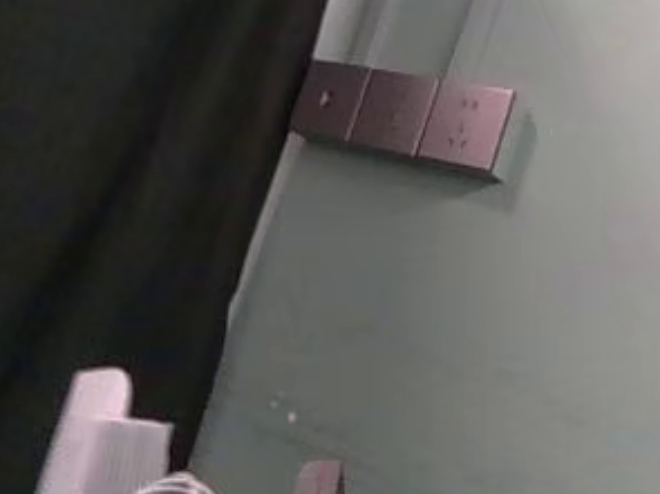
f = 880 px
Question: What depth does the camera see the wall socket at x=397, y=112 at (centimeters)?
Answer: Maybe 90.0 cm.

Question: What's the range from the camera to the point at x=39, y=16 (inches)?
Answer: I'd say 33.1 in.

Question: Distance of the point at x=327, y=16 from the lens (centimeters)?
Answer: The camera is 99.3 cm from the point at x=327, y=16.

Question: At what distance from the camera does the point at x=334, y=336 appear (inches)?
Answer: About 36.8 in from the camera.

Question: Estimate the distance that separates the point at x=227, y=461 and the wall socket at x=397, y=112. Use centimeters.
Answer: Roughly 40.6 cm.

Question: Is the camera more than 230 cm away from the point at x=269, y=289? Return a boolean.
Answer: false

